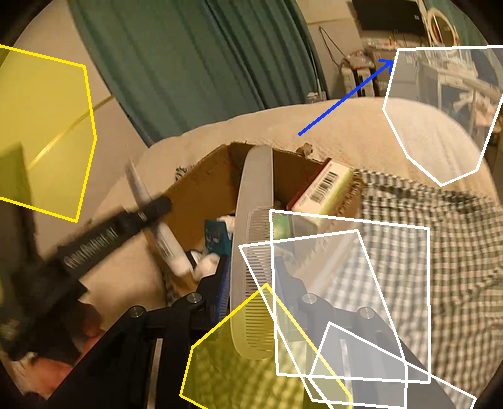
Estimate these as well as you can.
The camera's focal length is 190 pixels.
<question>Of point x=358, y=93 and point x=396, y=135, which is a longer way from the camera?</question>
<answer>point x=358, y=93</answer>
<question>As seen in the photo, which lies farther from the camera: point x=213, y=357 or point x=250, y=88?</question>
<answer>point x=250, y=88</answer>
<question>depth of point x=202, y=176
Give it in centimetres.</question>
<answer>26.4 cm</answer>
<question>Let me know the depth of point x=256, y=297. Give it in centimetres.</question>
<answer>10.4 cm</answer>
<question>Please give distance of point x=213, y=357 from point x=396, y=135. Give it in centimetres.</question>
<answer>56.0 cm</answer>
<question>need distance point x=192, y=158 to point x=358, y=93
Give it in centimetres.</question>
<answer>151.3 cm</answer>
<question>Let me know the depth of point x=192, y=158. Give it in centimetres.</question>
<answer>52.6 cm</answer>
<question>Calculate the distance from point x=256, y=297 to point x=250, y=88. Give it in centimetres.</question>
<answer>232.0 cm</answer>
